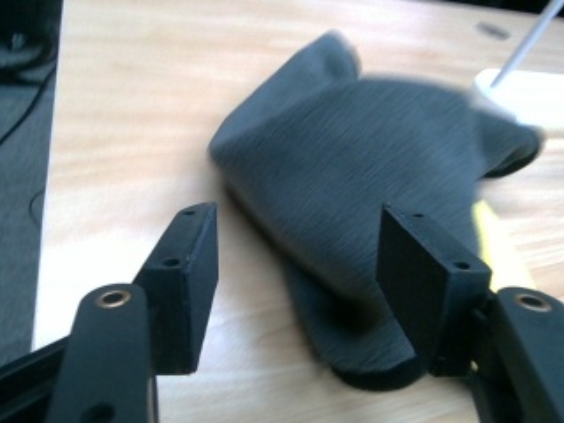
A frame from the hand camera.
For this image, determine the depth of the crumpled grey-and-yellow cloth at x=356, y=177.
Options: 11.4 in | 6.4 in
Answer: 6.4 in
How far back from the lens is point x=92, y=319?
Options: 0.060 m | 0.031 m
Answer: 0.060 m
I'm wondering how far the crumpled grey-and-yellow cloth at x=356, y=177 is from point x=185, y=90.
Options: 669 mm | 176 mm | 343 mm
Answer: 176 mm
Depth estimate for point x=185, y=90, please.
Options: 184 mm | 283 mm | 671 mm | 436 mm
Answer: 283 mm
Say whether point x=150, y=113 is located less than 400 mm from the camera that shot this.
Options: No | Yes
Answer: Yes
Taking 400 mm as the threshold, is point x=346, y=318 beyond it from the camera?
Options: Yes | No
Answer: No
